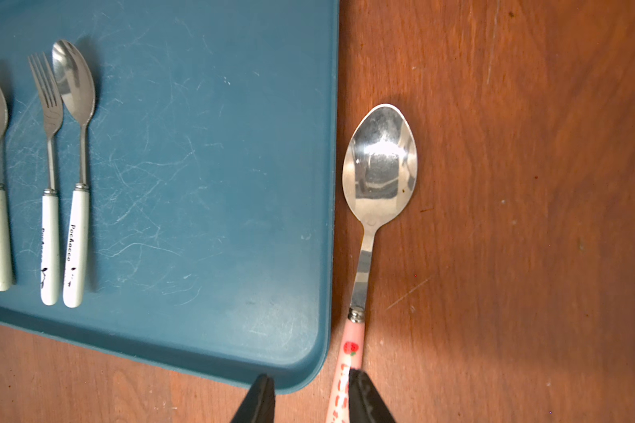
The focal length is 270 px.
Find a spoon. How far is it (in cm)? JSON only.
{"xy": [381, 156], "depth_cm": 12.1}
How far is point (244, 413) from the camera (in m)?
0.074
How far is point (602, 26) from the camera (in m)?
0.106
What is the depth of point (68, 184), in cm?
20.6
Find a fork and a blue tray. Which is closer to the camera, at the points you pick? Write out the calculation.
Fork: pixel (49, 96), depth: about 20.8 cm
Blue tray: pixel (207, 298), depth: about 16.8 cm
Depths: 16.8 < 20.8
Closer: blue tray
